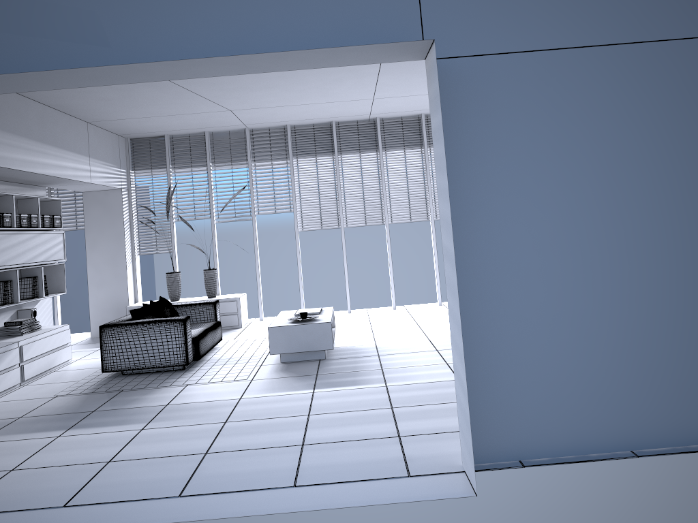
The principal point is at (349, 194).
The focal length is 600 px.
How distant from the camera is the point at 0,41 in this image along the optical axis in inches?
132

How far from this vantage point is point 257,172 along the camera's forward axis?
9648 mm

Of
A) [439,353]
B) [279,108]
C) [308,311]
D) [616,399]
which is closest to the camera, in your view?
[616,399]

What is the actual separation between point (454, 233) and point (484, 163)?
421mm

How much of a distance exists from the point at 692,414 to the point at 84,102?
6656 millimetres

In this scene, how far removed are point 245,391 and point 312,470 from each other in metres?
1.96

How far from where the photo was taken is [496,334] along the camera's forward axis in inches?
129

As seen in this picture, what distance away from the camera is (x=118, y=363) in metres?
6.09

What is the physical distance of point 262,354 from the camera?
670 centimetres

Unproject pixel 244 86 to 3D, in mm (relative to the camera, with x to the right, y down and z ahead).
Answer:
(-1211, -1250, 6953)

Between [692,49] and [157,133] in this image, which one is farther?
[157,133]

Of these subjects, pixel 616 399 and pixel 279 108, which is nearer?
pixel 616 399

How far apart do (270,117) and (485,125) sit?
5928 mm

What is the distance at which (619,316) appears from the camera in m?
3.28

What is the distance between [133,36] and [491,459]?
303 centimetres

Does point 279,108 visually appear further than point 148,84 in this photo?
Yes

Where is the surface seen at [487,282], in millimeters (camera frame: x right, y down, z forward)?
(758, 482, 3281)

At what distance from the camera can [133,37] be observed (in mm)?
3351

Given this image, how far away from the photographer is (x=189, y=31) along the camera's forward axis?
335cm

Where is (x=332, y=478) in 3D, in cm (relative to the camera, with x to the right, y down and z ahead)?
(-9, 151, 320)

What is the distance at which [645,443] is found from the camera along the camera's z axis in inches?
127

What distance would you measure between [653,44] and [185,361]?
197 inches

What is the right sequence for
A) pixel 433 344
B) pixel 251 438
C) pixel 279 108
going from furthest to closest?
pixel 279 108, pixel 433 344, pixel 251 438
